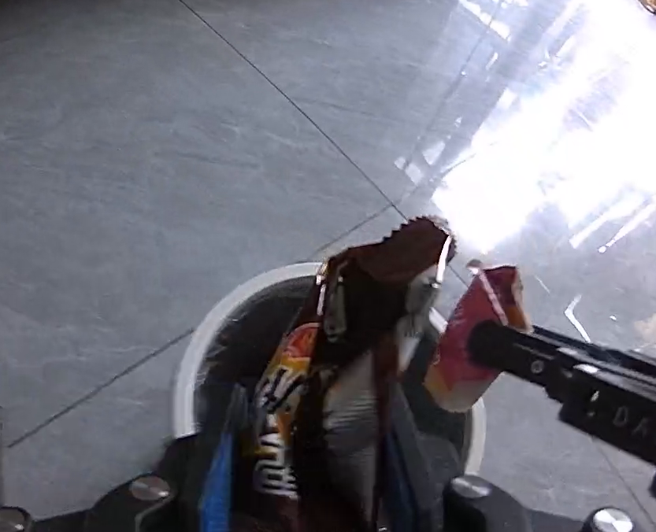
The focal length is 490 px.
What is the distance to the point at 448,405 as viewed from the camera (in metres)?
0.21

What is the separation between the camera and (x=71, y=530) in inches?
2.55

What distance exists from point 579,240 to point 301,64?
2.287 feet

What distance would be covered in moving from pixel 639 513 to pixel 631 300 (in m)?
0.46

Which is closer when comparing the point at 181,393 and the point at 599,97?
the point at 181,393

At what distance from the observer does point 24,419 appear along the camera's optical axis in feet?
1.61

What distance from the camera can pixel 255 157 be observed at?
31.13 inches

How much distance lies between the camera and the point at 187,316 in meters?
0.62

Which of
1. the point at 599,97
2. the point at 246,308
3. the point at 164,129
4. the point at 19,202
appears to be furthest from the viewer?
the point at 599,97

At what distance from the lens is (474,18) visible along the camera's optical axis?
1319 mm

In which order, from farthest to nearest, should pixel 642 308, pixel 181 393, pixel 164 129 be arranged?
pixel 642 308 → pixel 164 129 → pixel 181 393

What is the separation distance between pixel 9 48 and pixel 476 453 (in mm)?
1070

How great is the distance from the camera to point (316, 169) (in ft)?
2.66

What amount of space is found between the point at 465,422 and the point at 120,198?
0.57m

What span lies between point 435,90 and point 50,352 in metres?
0.94

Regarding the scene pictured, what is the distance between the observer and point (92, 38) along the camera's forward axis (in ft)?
2.75

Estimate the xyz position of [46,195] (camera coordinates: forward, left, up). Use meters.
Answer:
(0.647, 0.431, 0.110)

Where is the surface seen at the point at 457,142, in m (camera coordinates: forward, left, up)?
(0.965, -0.273, 0.259)

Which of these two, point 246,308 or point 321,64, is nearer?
point 246,308

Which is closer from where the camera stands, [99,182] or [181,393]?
[181,393]

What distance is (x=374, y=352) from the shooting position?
10.5 centimetres

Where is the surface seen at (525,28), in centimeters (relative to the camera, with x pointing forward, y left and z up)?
(141.2, -68.1, 80.8)

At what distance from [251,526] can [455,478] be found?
0.150 ft
